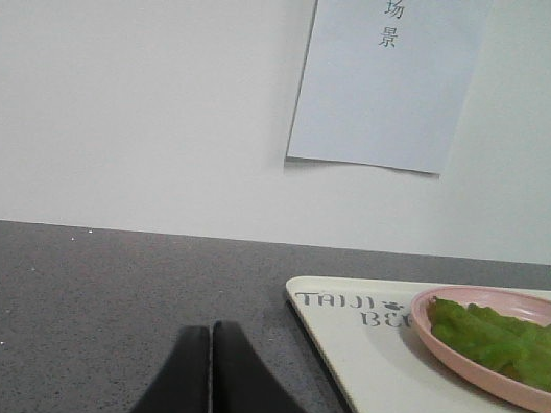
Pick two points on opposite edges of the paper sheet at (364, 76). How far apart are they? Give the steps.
Physical size ≈ 20.9 cm
Edge pixels: (304, 70), (466, 87)
Size in pixels = √((466 − 304)² + (87 − 70)²) = 163 px
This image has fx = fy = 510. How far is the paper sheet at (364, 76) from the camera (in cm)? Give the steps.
Distance = focal length × physical size / size in pixels = 510 × 20.9 / 163 = 65.4 cm
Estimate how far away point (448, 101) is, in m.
0.65
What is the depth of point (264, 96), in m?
0.65
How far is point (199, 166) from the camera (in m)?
0.67
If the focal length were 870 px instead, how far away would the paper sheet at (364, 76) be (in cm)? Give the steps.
Distance = focal length × physical size / size in pixels = 870 × 20.9 / 163 = 111.6 cm
